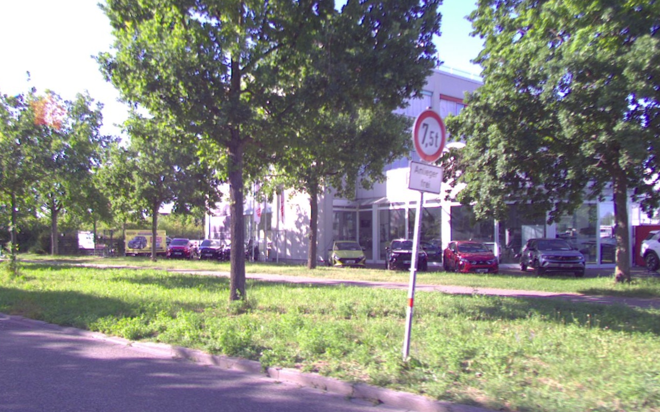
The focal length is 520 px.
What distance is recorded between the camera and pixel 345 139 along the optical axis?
1202cm

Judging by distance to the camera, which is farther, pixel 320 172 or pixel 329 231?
pixel 329 231

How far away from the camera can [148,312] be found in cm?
952

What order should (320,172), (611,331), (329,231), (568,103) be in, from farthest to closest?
(329,231) → (320,172) → (568,103) → (611,331)

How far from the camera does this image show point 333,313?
9.88 meters

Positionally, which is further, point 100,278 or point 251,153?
point 100,278

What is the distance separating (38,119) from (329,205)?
17.4 metres

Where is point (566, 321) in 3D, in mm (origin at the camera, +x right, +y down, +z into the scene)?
(4245, 2031, 9772)

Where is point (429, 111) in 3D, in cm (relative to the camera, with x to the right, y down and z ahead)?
(109, -103, 602)

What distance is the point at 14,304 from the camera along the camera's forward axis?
11.0 metres

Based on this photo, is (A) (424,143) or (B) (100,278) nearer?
(A) (424,143)

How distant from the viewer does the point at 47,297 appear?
41.1 feet

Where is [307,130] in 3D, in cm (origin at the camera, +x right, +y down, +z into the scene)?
(-53, -165, 1182)

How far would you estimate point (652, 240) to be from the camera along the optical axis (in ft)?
78.0

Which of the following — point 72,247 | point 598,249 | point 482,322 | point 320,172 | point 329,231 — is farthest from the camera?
point 72,247

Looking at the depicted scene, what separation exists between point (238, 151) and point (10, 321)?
229 inches

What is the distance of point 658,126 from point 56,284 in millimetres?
18399

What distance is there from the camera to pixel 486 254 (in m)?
23.3

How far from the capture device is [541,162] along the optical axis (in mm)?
16541

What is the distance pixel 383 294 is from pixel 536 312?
4.27m

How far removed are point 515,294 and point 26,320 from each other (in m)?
12.2

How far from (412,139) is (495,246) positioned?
985 inches

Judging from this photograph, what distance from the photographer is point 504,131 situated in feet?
47.5
